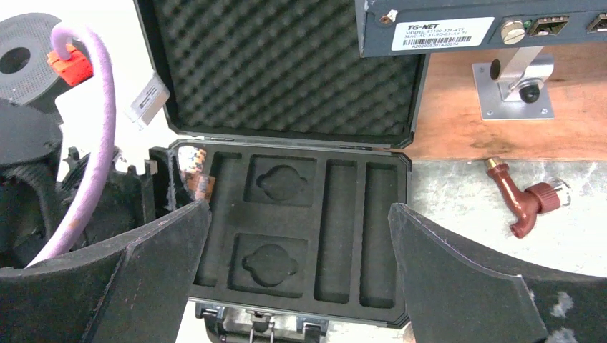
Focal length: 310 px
<question>Taking the spot at x=510, y=18 as the reference, how far behind it is the spot at x=424, y=152 in depth (centimetres)? Round it.</question>
<answer>By about 29 cm.</answer>
<question>Estimate the camera's range to the spot at x=214, y=62. [centimetres] Round it.</question>
<answer>Roughly 40 cm from the viewpoint.</answer>
<question>Which one is more in the foreground, the spot at x=523, y=272 or the spot at x=534, y=241?</question>
<answer>The spot at x=523, y=272, by the look of it.</answer>
<question>Estimate the distance from the camera to the spot at x=379, y=262. [centimetres] Round it.</question>
<answer>I'd say 38 cm.</answer>
<question>Does the spot at x=458, y=211 fall at a range of less than 21 cm from the camera? (yes/no)</question>
<answer>No.</answer>
<question>I'd like to know the distance between the spot at x=379, y=262 and the spot at x=534, y=241. [centimetres] Round it.</question>
<answer>About 21 cm, straight-line.</answer>
